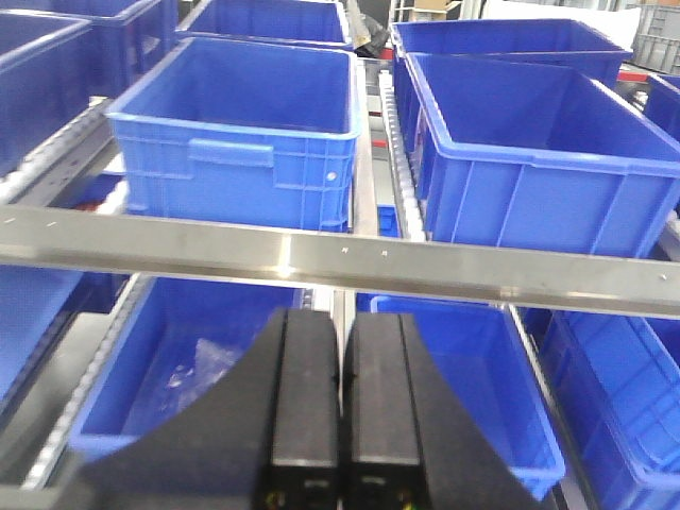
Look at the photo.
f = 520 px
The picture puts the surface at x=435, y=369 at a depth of 98 millimeters.
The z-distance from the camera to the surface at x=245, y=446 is 71 millimeters.
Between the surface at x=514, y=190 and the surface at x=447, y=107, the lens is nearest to the surface at x=514, y=190.
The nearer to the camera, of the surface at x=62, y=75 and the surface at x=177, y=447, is the surface at x=177, y=447.
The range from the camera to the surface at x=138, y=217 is 701 millimeters.
